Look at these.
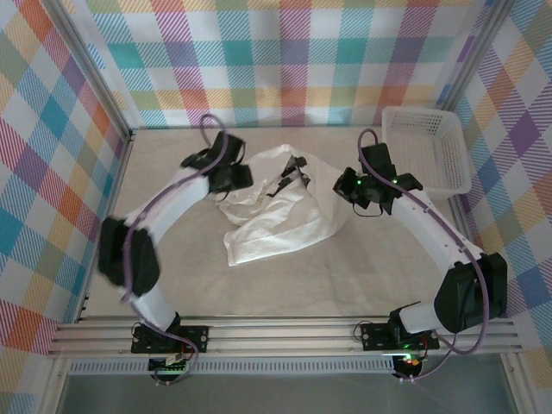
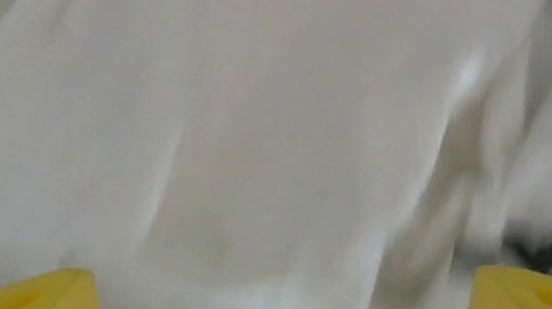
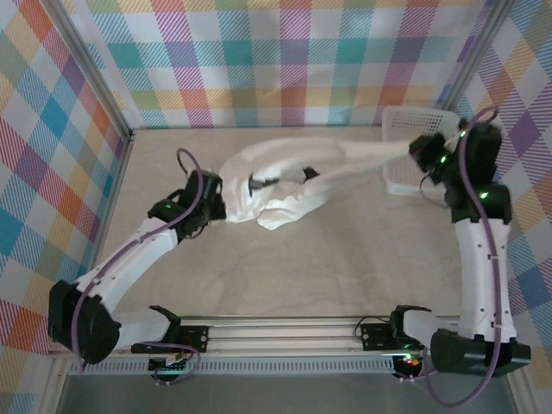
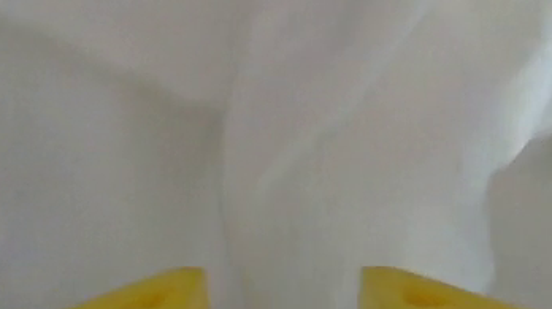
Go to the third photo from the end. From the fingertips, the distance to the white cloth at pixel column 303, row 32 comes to 155 mm.
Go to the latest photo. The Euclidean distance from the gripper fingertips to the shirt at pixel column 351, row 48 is 158 mm.
